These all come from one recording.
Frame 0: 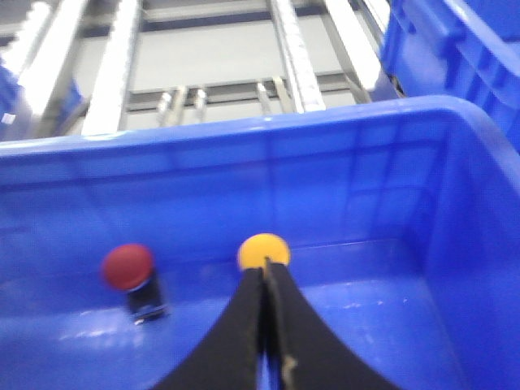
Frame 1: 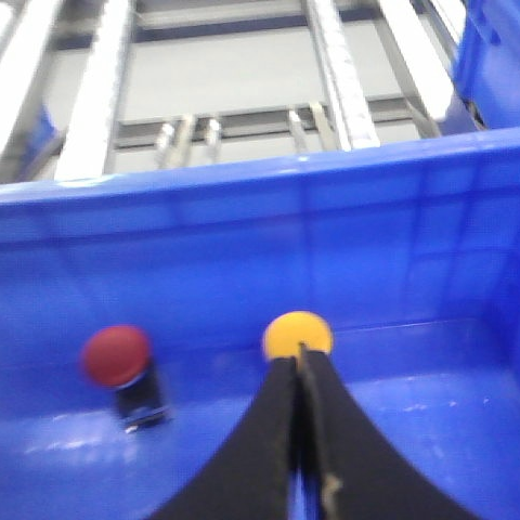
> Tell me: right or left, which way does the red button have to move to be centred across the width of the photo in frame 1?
right
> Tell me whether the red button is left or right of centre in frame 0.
left
